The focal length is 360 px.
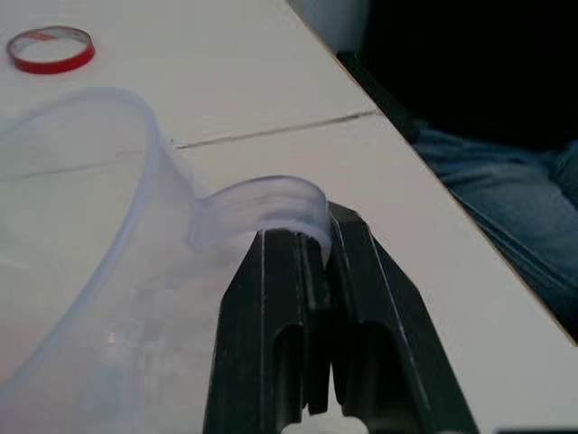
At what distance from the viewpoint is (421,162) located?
26.0cm

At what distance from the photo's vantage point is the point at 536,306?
18.6cm

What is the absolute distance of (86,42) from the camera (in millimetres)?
354

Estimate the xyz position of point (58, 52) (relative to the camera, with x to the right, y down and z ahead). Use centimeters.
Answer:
(-22.7, -15.9, 34.4)

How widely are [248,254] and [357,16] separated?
37.51 inches

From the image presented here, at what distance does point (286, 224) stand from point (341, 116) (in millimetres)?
232

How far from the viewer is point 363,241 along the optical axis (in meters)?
0.071

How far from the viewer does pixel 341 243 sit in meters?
0.070

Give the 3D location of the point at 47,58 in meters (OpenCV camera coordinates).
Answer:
(-0.232, -0.150, 0.336)

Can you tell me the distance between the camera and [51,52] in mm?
343

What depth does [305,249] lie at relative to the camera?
0.071 meters

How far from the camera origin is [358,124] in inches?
11.19

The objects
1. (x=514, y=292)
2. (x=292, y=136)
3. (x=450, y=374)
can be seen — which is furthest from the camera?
(x=292, y=136)

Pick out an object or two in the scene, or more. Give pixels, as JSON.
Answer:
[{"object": "cup", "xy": [100, 270]}]

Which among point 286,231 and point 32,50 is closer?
point 286,231

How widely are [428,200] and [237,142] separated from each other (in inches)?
5.45

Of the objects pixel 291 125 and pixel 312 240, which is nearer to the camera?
pixel 312 240

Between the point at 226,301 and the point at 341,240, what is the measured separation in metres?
0.025
